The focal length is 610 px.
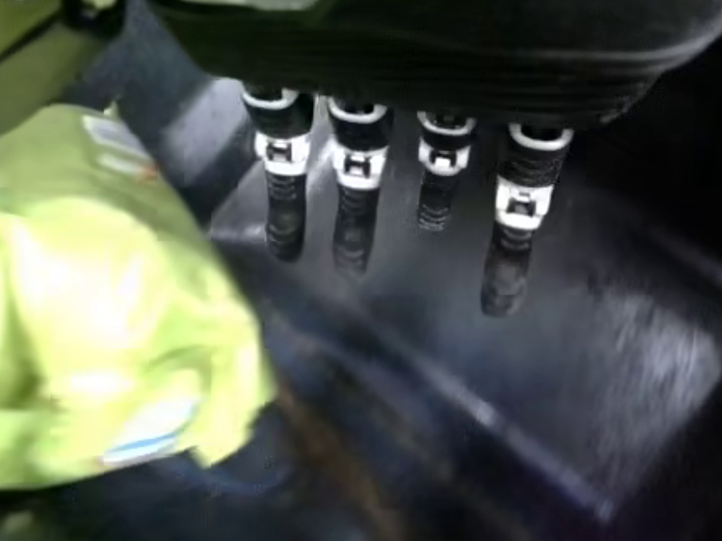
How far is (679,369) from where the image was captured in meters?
0.269

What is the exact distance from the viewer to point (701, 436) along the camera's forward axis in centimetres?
25.0

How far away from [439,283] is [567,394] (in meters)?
0.094

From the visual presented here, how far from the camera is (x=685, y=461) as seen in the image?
0.248m

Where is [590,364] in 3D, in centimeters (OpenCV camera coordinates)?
(11.4, 4.8, 29.1)

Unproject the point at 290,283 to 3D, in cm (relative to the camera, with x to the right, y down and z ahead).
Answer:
(-4.2, 0.8, 36.6)

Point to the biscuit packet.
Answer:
(89,317)

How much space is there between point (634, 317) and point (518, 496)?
0.345 ft

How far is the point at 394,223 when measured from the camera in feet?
1.194

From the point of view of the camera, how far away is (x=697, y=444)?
0.815 ft

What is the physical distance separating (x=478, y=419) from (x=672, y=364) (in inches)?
3.96

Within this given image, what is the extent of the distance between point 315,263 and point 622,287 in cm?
17.8

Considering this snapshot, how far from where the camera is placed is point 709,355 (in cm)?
26.3

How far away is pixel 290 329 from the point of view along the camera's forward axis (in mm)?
346

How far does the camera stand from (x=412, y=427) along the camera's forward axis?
303 millimetres
